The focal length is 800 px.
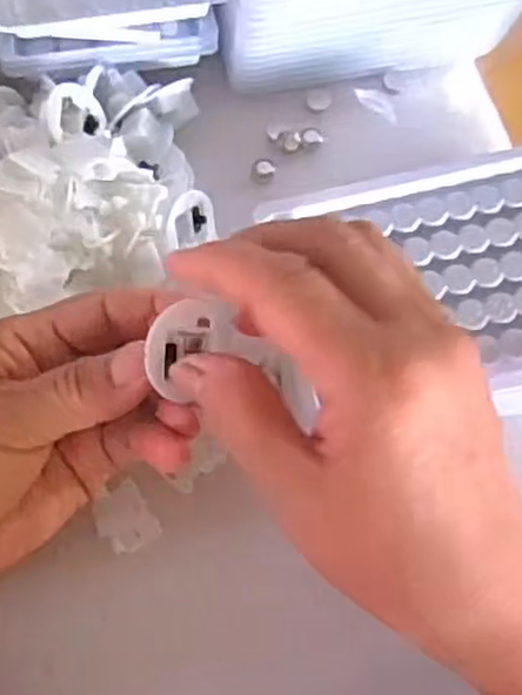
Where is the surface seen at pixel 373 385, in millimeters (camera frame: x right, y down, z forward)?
(27, 10, 200)

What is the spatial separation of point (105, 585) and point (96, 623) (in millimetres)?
15

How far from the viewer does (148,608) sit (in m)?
0.31

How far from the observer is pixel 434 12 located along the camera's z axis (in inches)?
14.71

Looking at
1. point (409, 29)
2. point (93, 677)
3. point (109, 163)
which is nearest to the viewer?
point (93, 677)

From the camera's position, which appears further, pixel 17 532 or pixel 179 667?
pixel 179 667

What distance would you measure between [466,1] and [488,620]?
274 millimetres

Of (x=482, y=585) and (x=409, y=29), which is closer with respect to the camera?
(x=482, y=585)

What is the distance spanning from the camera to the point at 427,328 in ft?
0.70

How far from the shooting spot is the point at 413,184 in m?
0.34

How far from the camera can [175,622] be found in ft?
1.01

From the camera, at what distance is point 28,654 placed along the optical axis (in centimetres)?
29.1

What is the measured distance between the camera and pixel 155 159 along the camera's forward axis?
14.02 inches

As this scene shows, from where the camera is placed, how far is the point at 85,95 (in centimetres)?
35.1

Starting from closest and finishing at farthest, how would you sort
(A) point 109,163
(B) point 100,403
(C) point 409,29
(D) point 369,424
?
(D) point 369,424
(B) point 100,403
(A) point 109,163
(C) point 409,29

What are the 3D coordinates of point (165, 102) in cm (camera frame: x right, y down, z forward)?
(-4.4, -10.8, 36.5)

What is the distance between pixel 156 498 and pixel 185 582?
3.6 cm

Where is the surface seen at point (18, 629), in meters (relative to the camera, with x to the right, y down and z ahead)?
(-0.093, 0.109, 0.292)

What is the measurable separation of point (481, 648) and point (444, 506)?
45 millimetres

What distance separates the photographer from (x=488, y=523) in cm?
21.5

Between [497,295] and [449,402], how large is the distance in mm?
129

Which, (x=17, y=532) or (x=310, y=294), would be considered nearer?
(x=310, y=294)
